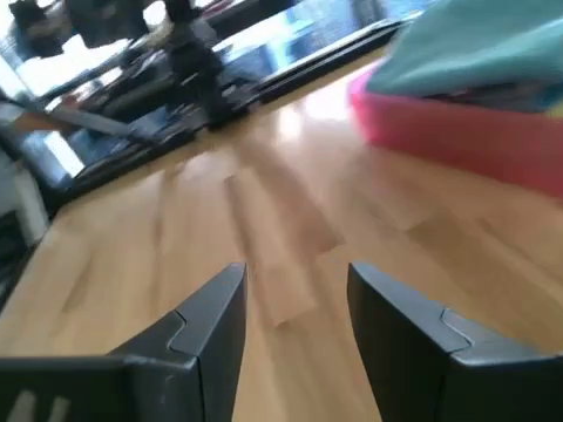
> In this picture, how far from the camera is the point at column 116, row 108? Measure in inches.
Roughly 39.9 in
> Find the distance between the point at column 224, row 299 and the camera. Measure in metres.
Roughly 0.078 m
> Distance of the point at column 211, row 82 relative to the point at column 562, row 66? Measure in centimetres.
Roughly 53.1 cm
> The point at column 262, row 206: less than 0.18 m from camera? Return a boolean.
False
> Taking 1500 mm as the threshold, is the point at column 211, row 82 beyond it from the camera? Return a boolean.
False
